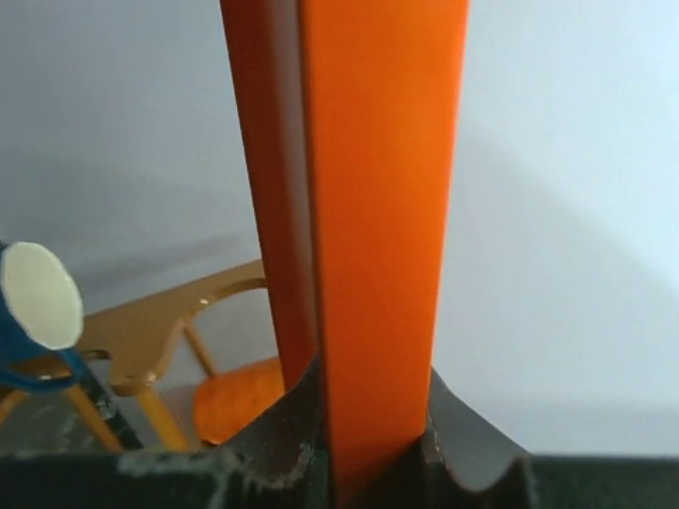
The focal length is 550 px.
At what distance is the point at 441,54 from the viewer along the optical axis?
5.1 centimetres

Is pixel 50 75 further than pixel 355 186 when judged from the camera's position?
Yes

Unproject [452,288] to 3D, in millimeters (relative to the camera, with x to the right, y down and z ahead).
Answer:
(128, 38, 619)

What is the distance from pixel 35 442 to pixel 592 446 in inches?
26.41

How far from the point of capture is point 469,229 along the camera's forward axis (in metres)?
0.592

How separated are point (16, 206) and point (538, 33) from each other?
1.739 feet

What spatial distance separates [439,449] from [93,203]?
55.6cm

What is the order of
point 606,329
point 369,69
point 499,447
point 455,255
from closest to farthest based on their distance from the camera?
1. point 369,69
2. point 499,447
3. point 455,255
4. point 606,329

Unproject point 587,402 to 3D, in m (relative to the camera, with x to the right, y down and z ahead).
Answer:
(0.330, 0.196, 0.701)

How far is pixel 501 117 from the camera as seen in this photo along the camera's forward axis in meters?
0.547

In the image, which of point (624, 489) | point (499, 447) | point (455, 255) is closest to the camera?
point (624, 489)

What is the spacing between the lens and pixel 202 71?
519 mm

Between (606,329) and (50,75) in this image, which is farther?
(606,329)

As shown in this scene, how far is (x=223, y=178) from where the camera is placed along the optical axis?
21.99 inches

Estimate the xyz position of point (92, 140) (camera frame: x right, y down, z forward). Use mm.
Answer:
(-231, -107, 539)

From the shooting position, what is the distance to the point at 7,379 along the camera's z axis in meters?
0.444

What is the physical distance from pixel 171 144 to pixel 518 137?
34.2 cm

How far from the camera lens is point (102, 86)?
52.1 centimetres

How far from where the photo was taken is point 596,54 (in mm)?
528

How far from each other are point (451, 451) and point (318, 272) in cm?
3.3

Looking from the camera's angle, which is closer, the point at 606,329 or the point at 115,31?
the point at 115,31

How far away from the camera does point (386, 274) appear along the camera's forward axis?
2.49 inches
